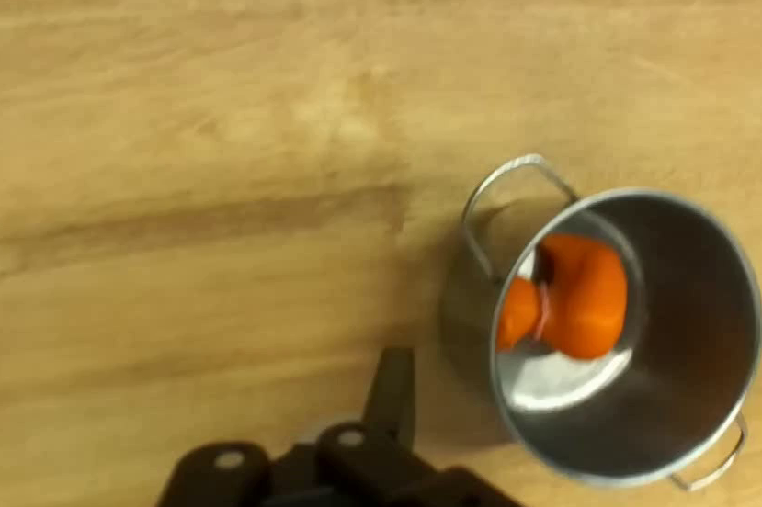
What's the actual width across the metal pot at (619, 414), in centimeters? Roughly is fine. 12 centimeters
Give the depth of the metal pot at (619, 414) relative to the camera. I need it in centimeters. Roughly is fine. 27 centimeters
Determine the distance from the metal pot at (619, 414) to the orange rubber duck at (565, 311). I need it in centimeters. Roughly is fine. 5 centimeters
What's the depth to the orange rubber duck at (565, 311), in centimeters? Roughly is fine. 25 centimeters
